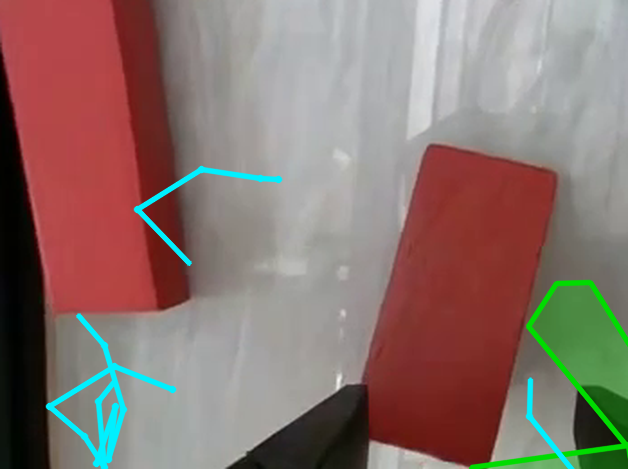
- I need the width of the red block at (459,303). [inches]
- 1.1 in
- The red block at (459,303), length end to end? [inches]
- 2.3 in
